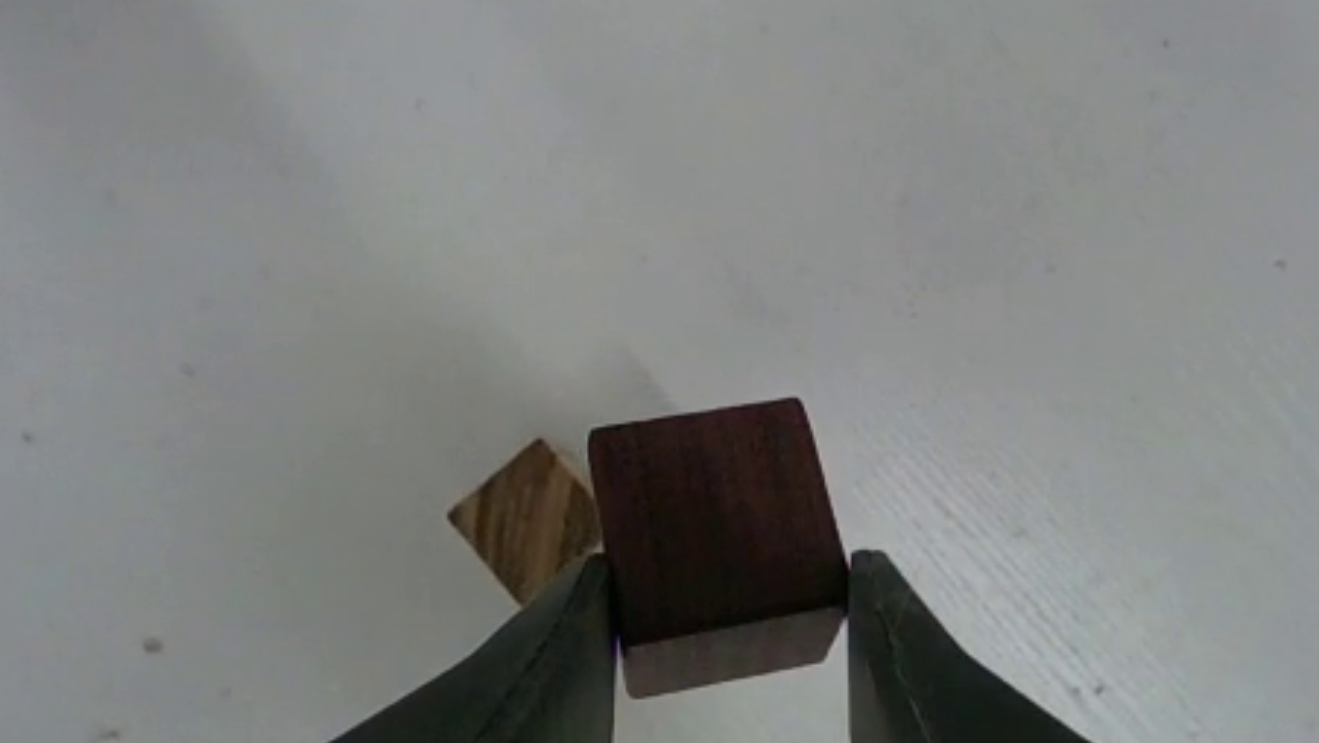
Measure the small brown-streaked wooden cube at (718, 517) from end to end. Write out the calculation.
True size ≈ 3.5 cm
Endpoints: (701, 414), (745, 674)
Size in the image = √((745 - 701)² + (674 - 414)²) = 264 px
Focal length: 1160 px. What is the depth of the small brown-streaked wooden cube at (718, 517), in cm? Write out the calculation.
Distance from the camera = focal length × true size / size in the image = 1160 × 3.5 / 264 = 15.4 cm
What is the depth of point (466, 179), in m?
0.338
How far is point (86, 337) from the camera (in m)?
0.329
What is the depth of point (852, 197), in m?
0.342
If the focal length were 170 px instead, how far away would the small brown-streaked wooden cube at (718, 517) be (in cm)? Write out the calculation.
Distance from the camera = focal length × true size / size in the image = 170 × 3.5 / 264 = 2.3 cm
